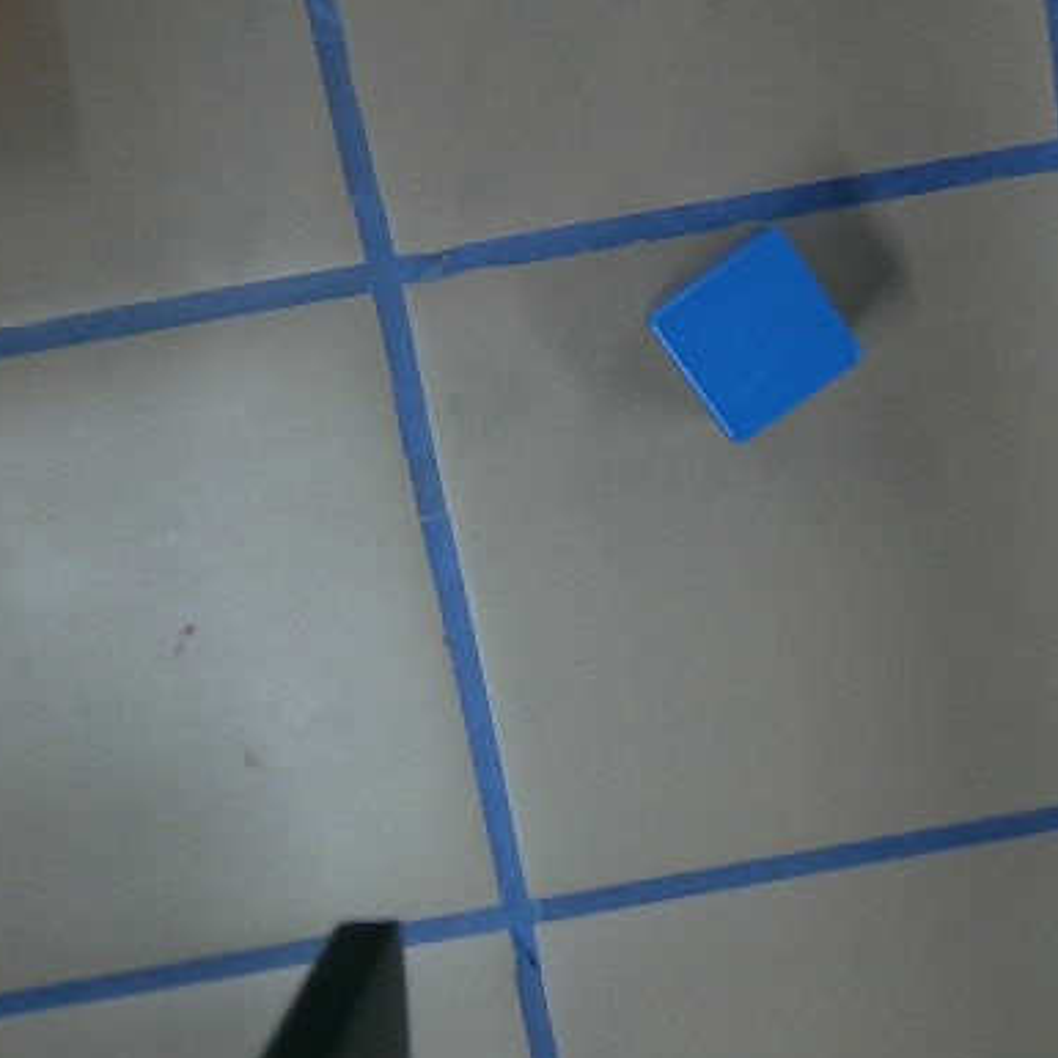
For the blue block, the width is 48 mm.
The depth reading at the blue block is 390 mm.
